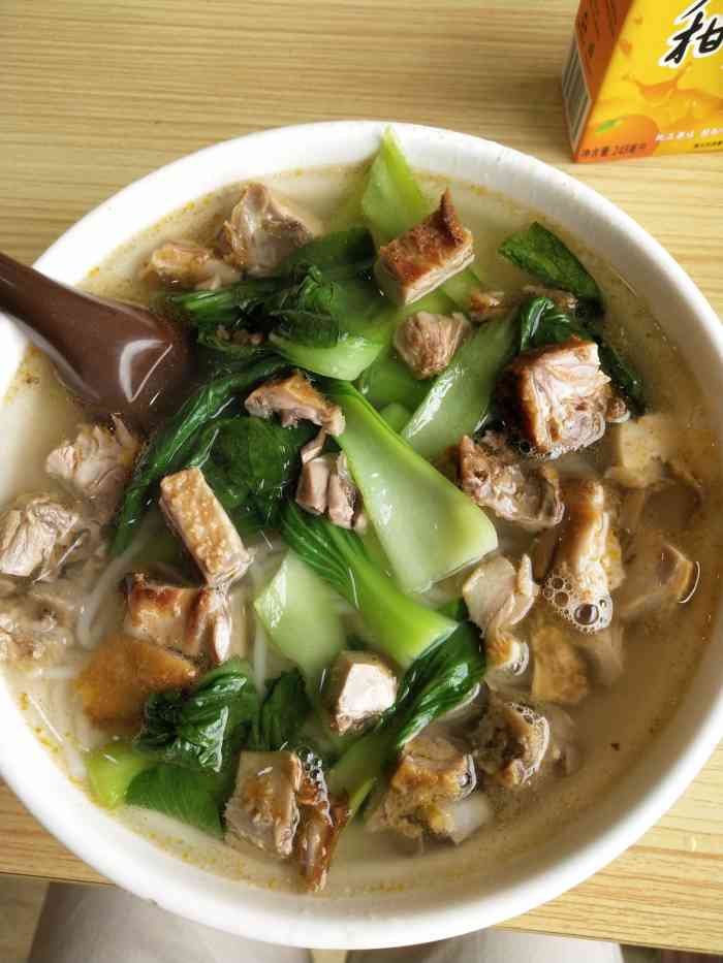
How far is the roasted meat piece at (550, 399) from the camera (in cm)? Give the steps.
Opposite edges: (509, 414), (611, 383)
Actual size: about 3.0 cm
Apparent size = sqrt((611 - 509)^2 + (414 - 383)^2) = 107 px
Focal length: about 830 px
Distance = focal length * actual size / apparent size = 830 * 3.0 / 107 = 23.3 cm
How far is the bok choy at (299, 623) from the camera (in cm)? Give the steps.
Opposite edges: (266, 582), (341, 652)
Actual size: about 2.7 cm
Apparent size = sqrt((341 - 266)^2 + (652 - 582)^2) = 103 px
Distance = focal length * actual size / apparent size = 830 * 2.7 / 103 = 21.8 cm
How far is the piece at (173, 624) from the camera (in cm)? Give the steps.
Opposite edges: (125, 608), (234, 630)
Actual size: about 2.8 cm
Apparent size = sqrt((234 - 125)^2 + (630 - 608)^2) = 111 px
Distance = focal length * actual size / apparent size = 830 * 2.8 / 111 = 20.9 cm
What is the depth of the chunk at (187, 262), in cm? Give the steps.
Opposite edges: (154, 249), (237, 280)
Actual size: about 2.7 cm
Apparent size = sqrt((237 - 154)^2 + (280 - 249)^2) = 89 px
Distance = focal length * actual size / apparent size = 830 * 2.7 / 89 = 25.2 cm
